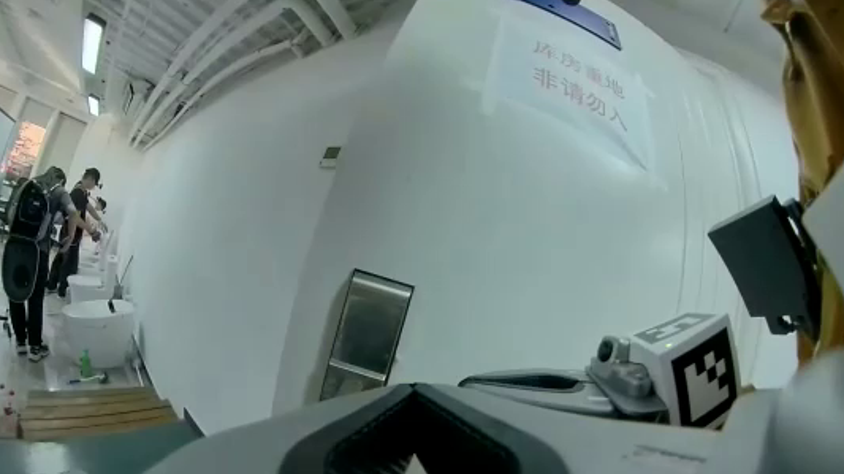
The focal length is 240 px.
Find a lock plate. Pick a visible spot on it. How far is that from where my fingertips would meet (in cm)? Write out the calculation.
Where the fingertips would meet: pixel (419, 381), depth: about 11.0 cm
Lock plate: pixel (368, 332), depth: about 25.9 cm
Ahead = object depth - fingertip depth = 25.9 - 11.0 = 14.9 cm
Right of the fingertips: about -4.6 cm
Down from the fingertips: about 1.4 cm
Straight-line distance = sqrt(ahead^2 + right^2 + down^2) = sqrt(14.9^2 + (-4.6)^2 + 1.4^2) = 15.7 cm
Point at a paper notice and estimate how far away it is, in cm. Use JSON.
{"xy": [567, 91], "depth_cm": 27.3}
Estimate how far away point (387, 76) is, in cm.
27.8
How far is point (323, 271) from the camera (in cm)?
26.6
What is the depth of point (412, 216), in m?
0.269
